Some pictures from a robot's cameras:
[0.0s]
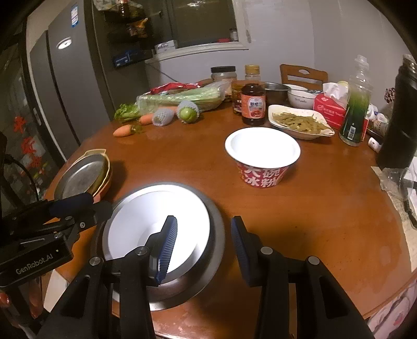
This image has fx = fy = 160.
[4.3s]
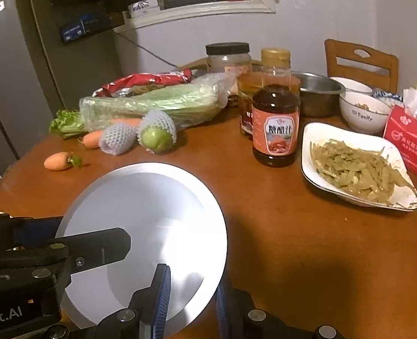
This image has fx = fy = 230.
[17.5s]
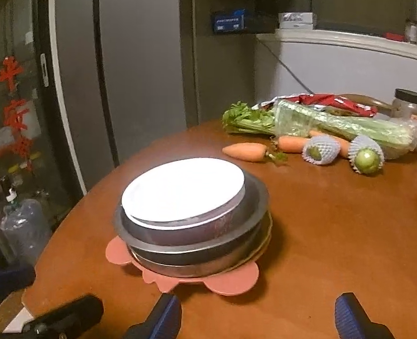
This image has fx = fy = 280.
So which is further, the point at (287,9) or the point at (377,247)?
the point at (287,9)
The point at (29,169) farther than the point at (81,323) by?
139 centimeters
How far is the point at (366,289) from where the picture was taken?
21 centimeters
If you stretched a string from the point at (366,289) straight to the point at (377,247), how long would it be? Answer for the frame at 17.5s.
7 centimeters
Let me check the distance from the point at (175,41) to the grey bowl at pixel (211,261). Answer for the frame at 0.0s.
157 centimeters
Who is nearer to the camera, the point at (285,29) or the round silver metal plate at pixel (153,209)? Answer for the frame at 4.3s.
the round silver metal plate at pixel (153,209)
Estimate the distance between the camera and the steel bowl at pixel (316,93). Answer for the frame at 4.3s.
38 centimeters
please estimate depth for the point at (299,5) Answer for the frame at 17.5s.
130 centimeters
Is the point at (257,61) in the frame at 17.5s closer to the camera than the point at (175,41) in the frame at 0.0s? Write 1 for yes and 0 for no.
0
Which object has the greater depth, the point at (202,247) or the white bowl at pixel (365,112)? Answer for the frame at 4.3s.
the white bowl at pixel (365,112)
